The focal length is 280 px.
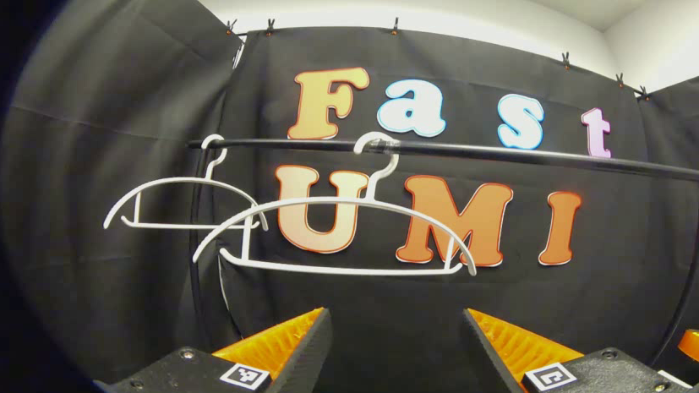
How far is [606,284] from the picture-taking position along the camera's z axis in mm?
596

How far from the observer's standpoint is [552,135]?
2.456 feet

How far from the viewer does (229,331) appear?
34.23 inches

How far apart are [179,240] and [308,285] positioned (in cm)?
47.2

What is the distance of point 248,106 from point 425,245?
2.850 ft

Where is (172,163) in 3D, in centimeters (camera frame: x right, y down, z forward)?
(-58.4, -10.9, 73.9)

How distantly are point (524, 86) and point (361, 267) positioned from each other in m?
0.964

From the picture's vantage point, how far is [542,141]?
76.4cm

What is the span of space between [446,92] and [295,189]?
645 millimetres

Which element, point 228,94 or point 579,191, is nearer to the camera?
point 579,191

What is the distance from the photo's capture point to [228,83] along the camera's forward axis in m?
0.990

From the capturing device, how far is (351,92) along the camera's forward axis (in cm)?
89.2

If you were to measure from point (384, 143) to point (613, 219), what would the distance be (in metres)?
0.944

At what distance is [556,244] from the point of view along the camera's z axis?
2.360 ft

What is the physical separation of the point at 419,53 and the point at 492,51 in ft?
1.010

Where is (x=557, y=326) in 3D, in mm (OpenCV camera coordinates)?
(737, 583, 675)

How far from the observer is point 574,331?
0.634 metres

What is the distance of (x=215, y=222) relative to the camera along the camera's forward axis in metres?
0.907

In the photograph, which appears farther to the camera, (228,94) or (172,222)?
(228,94)

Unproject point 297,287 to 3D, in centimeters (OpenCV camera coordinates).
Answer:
(-19.9, 36.8, 91.0)
